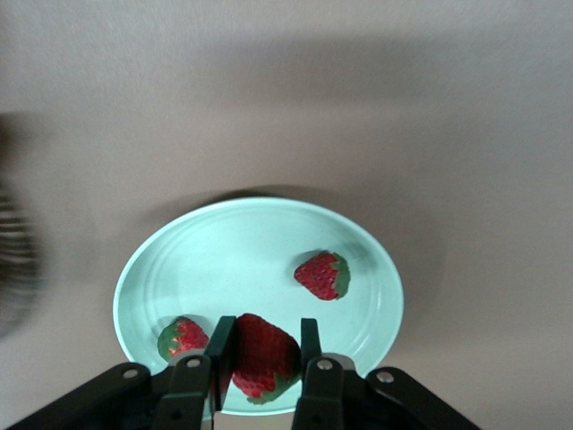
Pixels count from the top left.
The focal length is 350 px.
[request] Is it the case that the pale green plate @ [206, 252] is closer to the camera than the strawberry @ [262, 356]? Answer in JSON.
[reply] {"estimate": false}
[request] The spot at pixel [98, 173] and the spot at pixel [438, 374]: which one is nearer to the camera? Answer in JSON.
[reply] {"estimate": "spot at pixel [98, 173]"}
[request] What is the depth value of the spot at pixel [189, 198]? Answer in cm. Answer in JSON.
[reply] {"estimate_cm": 22.3}
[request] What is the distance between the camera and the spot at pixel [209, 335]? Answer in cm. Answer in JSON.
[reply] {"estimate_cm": 27.3}
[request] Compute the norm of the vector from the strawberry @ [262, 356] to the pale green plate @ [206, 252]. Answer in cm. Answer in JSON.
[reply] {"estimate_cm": 11.3}
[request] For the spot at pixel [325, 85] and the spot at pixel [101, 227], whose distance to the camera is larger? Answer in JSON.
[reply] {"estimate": "spot at pixel [101, 227]"}
